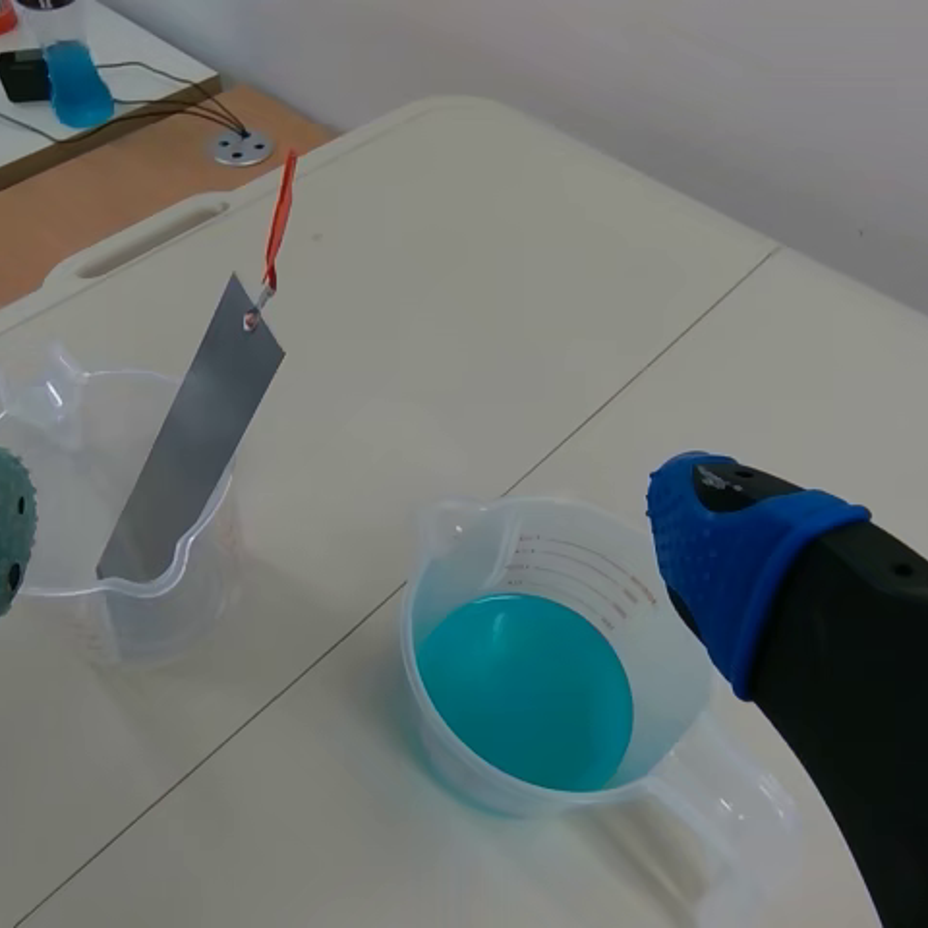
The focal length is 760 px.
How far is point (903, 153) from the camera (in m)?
0.512
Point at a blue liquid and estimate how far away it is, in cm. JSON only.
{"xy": [80, 91], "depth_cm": 87.1}
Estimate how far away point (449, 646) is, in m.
0.274
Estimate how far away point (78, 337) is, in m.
0.398
